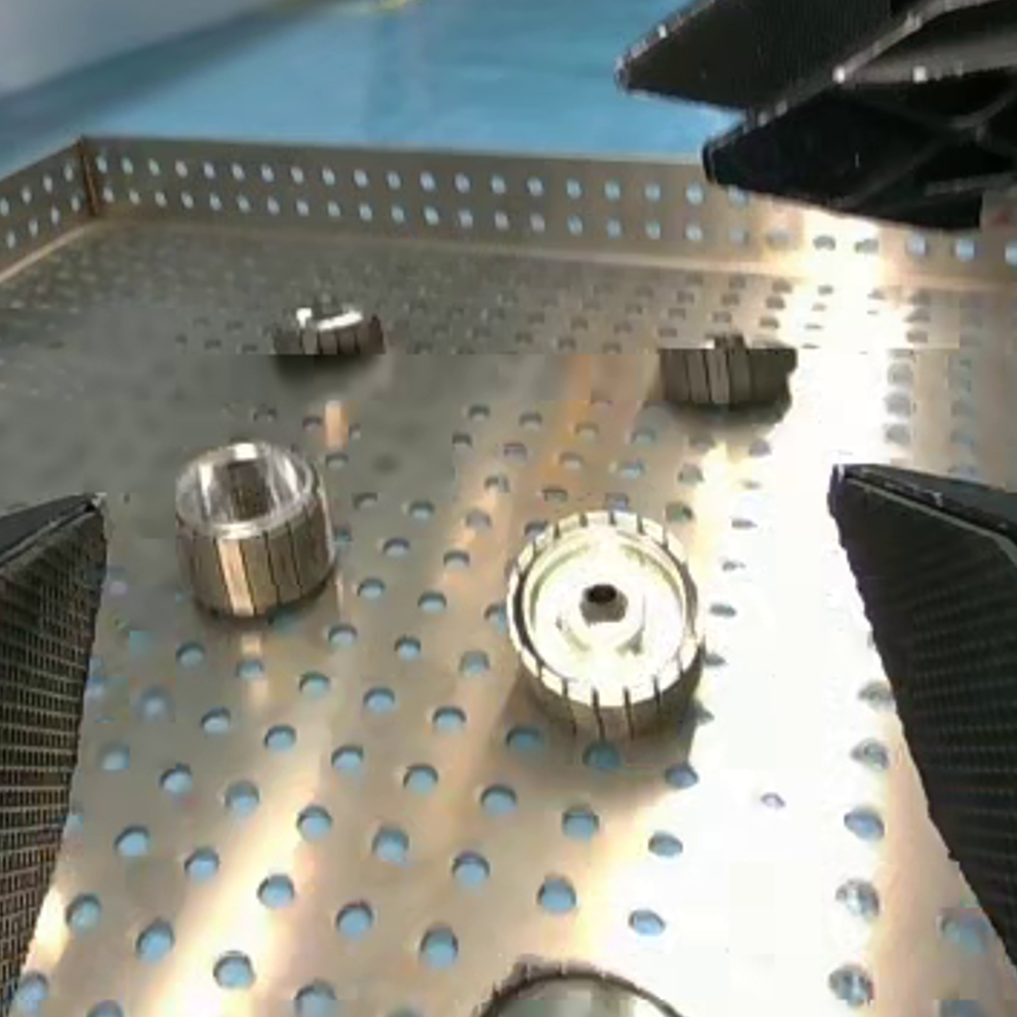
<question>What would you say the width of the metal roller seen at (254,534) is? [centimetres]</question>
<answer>approximately 3.4 cm</answer>
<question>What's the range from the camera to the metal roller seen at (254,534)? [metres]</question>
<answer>approximately 0.257 m</answer>
